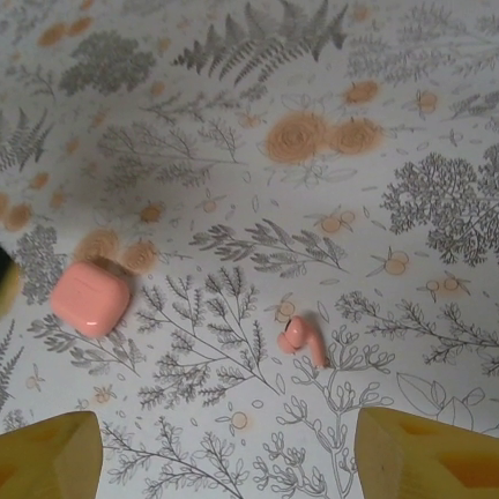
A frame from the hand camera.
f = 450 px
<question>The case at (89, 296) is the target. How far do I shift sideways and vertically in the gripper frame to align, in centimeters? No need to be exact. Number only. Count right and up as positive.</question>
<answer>-9, -8</answer>
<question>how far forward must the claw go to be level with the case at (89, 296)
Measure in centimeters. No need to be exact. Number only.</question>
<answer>20</answer>
